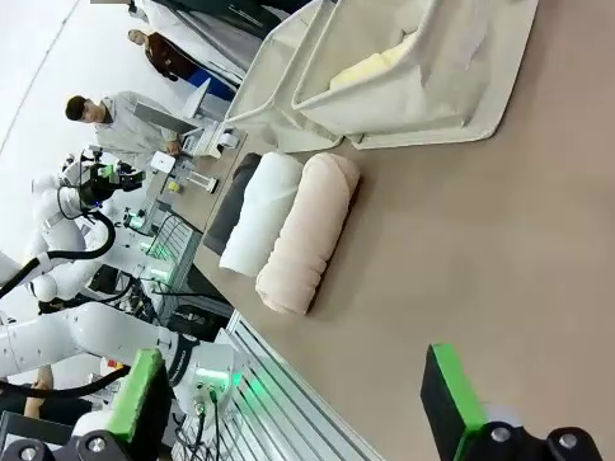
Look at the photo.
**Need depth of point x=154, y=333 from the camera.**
988 mm

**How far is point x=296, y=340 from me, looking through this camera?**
597 mm

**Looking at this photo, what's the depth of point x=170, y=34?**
2138 mm

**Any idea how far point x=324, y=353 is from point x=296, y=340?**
76 mm

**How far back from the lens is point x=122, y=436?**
91 mm

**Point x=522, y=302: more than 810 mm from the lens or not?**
no

